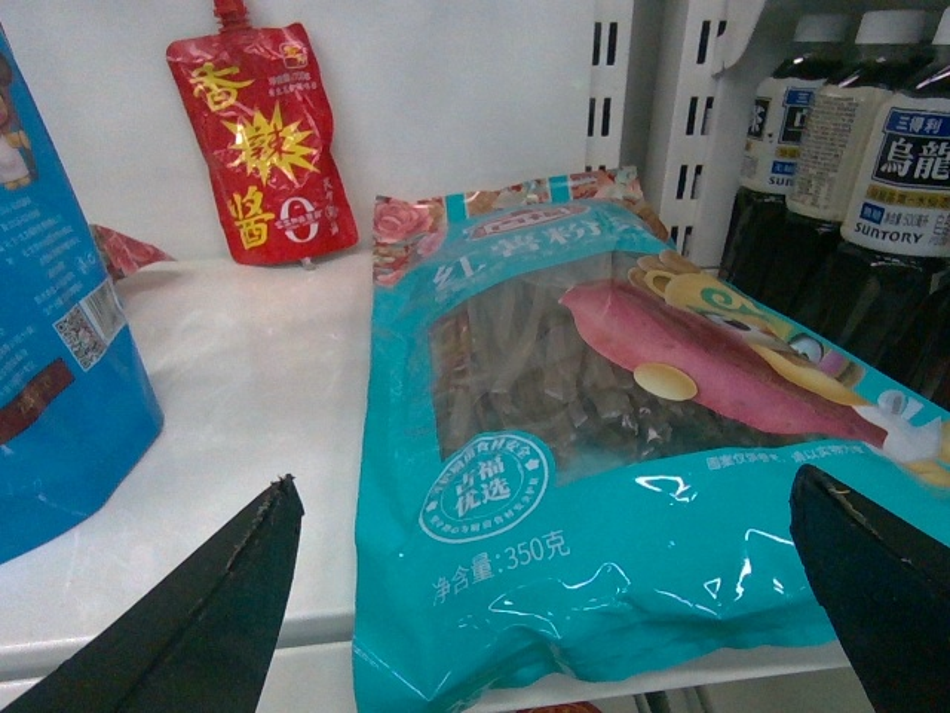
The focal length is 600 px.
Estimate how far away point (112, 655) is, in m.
0.06
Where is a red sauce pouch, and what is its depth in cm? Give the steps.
Location: (260, 140)
Opposite edges: (203, 151), (330, 109)
Size in the image = sqrt((330 - 203)^2 + (151 - 109)^2) = 134 px
Actual size ≈ 9.0 cm
Distance = focal length * actual size / size in the image = 600 * 9.0 / 134 = 40.3 cm
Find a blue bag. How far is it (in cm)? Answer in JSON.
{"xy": [60, 312], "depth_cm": 21.3}
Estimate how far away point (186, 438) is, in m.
0.26
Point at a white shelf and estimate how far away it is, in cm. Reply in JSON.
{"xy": [254, 385], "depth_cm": 29.5}
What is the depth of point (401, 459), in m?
0.21
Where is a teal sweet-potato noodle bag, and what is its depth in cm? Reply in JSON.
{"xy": [622, 446], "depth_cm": 17.9}
